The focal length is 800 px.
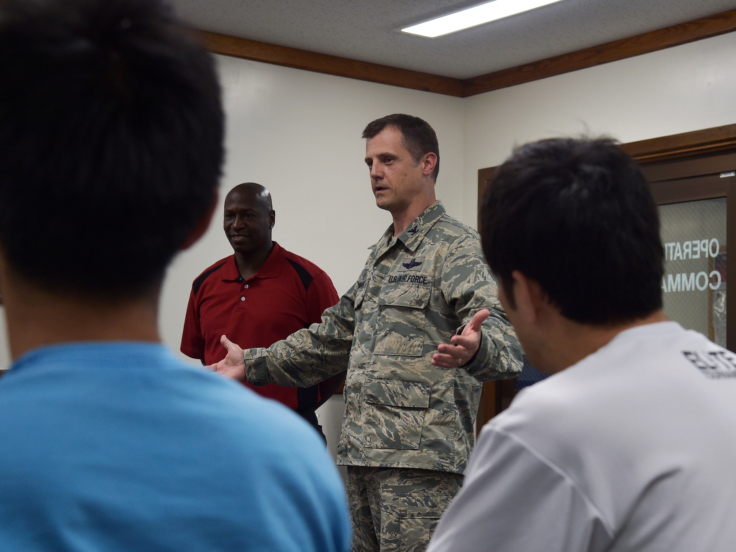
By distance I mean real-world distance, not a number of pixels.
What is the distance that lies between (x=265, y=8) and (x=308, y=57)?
25.9 inches

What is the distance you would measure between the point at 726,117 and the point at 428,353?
2.44 metres

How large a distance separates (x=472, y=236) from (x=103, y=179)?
6.20 feet

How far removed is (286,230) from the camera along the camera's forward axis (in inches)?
175

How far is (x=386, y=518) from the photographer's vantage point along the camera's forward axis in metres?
2.20

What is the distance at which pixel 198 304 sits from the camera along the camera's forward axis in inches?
127

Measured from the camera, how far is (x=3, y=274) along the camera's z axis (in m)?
0.57

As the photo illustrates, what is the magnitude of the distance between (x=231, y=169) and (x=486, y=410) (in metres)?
2.07

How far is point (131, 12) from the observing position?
0.56m

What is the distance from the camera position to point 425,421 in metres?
2.25

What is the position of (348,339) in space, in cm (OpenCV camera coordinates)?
(-6, 20, 252)

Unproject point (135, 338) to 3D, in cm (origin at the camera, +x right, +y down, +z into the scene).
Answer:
(-16, 4, 57)

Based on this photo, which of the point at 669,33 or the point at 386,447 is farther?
the point at 669,33

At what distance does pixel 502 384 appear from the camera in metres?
4.84

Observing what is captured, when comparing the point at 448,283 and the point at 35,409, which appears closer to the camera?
the point at 35,409

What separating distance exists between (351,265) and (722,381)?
12.6ft

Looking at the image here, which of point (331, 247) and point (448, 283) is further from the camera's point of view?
point (331, 247)

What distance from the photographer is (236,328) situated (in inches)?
119

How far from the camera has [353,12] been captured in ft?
13.0

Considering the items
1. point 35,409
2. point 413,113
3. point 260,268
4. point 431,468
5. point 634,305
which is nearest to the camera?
point 35,409

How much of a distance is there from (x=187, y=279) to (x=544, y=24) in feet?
7.36

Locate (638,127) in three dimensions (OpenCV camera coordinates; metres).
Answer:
(1.43, -0.78, 4.25)

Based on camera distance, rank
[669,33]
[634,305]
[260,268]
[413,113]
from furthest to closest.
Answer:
[413,113]
[669,33]
[260,268]
[634,305]
